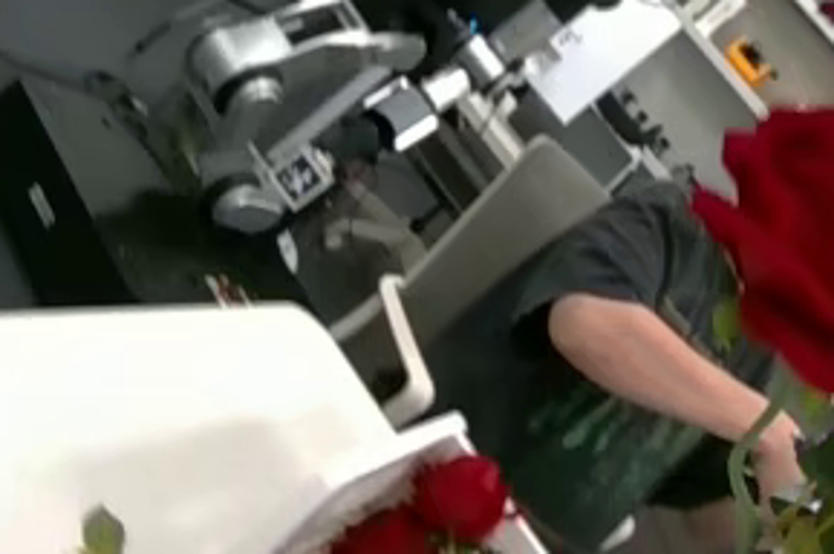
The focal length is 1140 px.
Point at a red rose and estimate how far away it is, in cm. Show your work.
Pixel: (460, 500)
Edge pixels: (414, 500), (506, 500)
Size in pixels = 506 - 414 = 92 px
Actual size ≈ 6.8 cm
Depth = focal length × actual size / size in pixels = 1140 × 6.8 / 92 = 84.3 cm
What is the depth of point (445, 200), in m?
3.96
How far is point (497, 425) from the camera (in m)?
1.38
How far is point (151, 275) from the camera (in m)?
2.14
